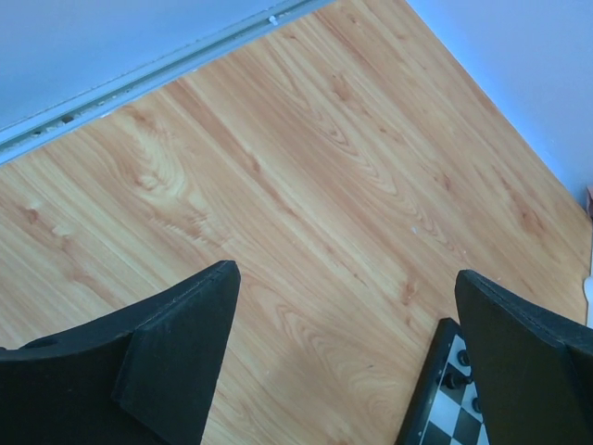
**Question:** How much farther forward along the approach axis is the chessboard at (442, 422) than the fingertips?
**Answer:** 21 mm

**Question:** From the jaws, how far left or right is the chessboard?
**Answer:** 91 mm right

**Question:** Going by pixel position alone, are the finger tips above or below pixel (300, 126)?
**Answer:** below

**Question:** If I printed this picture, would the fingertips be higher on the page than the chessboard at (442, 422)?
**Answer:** yes

